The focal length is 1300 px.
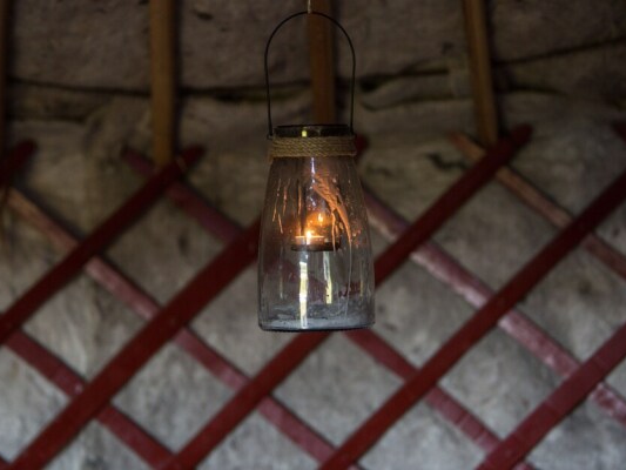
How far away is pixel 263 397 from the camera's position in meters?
2.42

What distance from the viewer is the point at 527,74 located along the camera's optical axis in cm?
240

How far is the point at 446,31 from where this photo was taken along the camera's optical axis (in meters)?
2.37

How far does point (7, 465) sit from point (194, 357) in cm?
41

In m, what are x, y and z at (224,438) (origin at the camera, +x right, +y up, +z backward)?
(-0.17, -0.38, -2.43)

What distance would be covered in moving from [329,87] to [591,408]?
0.75 metres

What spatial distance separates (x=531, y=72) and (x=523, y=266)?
358mm

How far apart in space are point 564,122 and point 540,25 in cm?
19

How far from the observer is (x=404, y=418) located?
242cm

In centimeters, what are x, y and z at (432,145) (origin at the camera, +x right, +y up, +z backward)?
(23, 17, -245)

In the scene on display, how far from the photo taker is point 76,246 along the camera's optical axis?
7.95 ft

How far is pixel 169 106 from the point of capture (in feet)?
7.87

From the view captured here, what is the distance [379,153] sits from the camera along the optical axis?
8.06ft

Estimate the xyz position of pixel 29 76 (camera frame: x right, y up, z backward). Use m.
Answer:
(-0.53, 0.30, -2.43)

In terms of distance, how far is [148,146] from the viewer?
248cm

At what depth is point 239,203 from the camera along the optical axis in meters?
2.46

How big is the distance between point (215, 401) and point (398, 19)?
0.79m

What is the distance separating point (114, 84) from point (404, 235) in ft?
2.03
